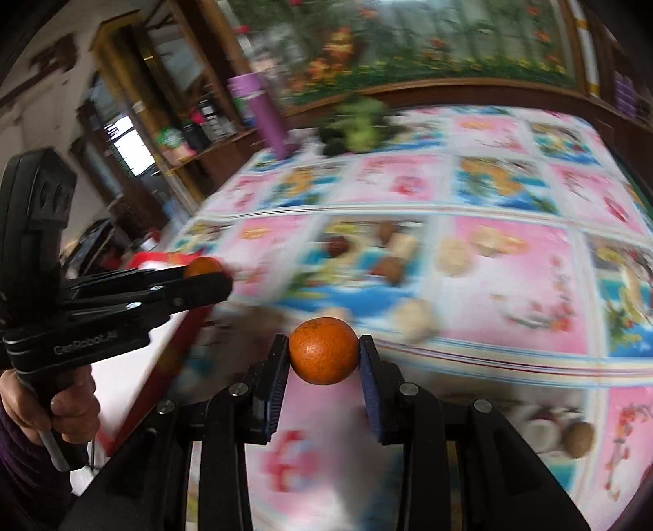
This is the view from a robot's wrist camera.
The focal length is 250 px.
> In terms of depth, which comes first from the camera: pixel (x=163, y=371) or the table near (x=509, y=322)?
table near (x=509, y=322)
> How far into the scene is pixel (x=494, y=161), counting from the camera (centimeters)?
25.2
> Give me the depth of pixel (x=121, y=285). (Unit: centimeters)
13.5
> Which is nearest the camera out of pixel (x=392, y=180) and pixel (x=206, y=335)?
pixel (x=206, y=335)
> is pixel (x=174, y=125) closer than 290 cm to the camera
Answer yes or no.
yes
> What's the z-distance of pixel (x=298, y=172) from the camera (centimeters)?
41.8
